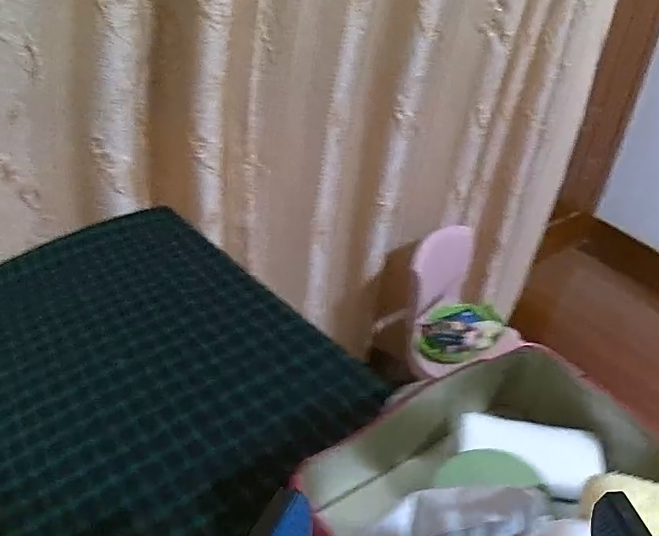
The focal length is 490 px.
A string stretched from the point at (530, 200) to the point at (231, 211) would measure 902 millimetres.
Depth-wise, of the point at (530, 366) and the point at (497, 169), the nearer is the point at (530, 366).
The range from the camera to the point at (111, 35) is 464 millimetres.
